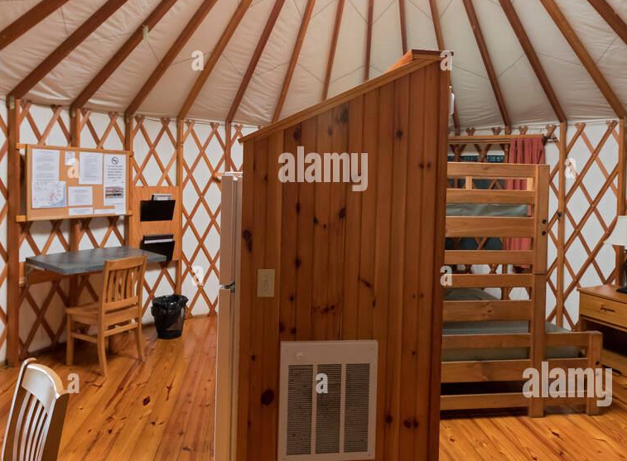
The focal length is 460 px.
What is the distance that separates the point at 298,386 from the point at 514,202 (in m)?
1.88

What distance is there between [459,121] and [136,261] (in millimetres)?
3747

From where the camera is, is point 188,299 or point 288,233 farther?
point 188,299

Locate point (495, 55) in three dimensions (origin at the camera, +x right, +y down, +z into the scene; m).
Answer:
(1.61, -1.55, 3.92)

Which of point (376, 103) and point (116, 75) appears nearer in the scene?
point (376, 103)

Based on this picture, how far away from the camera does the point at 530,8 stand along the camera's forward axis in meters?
3.27

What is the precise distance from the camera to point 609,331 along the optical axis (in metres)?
3.86

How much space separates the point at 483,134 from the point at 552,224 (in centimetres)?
134

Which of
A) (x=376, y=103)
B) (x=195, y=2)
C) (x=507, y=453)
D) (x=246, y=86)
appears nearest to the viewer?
(x=376, y=103)

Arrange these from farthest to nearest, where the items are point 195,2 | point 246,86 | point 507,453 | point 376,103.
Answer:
point 246,86 > point 195,2 > point 507,453 > point 376,103

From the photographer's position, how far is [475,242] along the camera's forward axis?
4.91 m

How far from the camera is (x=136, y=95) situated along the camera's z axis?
4.14 metres

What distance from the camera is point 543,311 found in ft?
9.39

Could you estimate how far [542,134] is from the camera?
4.50m

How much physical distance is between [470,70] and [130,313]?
143 inches

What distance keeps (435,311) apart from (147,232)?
3.56m

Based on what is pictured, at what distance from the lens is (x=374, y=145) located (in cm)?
167

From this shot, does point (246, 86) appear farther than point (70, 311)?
Yes

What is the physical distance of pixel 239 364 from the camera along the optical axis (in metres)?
1.69

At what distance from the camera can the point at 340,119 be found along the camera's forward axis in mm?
1641

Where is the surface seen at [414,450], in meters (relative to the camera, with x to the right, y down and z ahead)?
(0.39, 0.83, 1.78)

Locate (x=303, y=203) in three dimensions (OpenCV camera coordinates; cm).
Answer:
(-3, -10, 166)

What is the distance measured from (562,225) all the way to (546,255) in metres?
1.98
